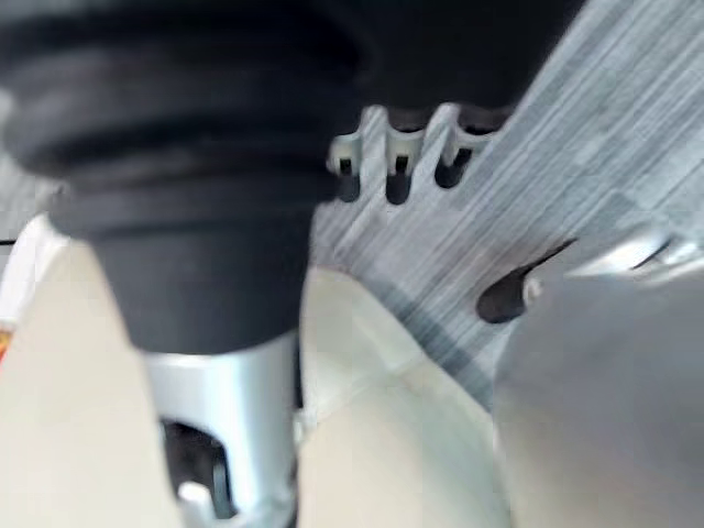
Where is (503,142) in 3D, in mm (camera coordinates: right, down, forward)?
(282, -235, 583)

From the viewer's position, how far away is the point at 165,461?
0.080 meters

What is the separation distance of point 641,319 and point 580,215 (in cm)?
48.3

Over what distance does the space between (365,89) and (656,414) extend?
0.139 m

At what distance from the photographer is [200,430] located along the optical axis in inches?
2.82

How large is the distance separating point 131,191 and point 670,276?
212mm

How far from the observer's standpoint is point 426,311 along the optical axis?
2.098ft

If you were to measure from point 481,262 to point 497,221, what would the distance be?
0.252 ft

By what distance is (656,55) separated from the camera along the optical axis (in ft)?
1.624

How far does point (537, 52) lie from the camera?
0.067 m

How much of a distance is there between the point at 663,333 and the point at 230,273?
163mm

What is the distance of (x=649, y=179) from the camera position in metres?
0.498

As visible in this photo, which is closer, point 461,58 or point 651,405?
point 461,58

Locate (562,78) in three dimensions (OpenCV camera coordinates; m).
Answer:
(0.366, -0.329, 0.549)

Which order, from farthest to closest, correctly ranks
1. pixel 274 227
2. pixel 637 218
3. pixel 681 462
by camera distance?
1. pixel 637 218
2. pixel 681 462
3. pixel 274 227

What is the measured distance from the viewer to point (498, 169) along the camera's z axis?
0.589m

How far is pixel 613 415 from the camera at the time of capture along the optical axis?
0.409 feet

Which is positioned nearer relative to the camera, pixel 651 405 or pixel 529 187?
pixel 651 405

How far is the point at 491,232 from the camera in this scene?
1.944ft

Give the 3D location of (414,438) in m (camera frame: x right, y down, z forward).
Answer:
(0.059, 0.134, 0.274)

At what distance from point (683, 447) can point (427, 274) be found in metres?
0.548

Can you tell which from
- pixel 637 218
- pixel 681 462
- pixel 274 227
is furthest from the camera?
pixel 637 218

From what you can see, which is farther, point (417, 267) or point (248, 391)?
point (417, 267)
